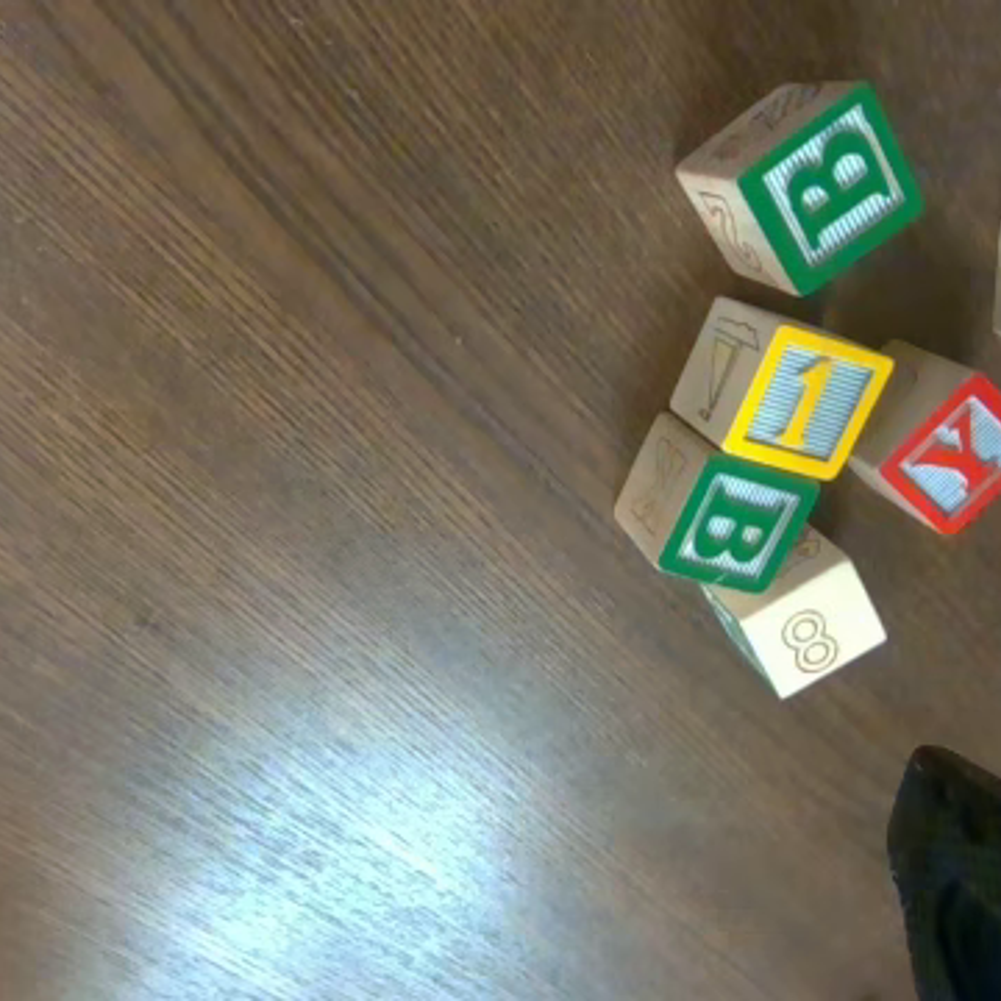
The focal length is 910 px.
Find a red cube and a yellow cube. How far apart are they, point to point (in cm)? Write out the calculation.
Red cube: at (963, 451), depth ≈ 20.2 cm
Yellow cube: at (807, 396), depth ≈ 19.3 cm
Difference across the image ≈ 4.2 cm
Depth difference = 20.2 - 19.3 = 0.9 cm
Total distance = √(difference across the image² + depth difference²) = √(4.2² + 0.9²) = 4.3 cm
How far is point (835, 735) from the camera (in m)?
0.27
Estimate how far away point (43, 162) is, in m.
0.19
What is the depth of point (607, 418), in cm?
22.3
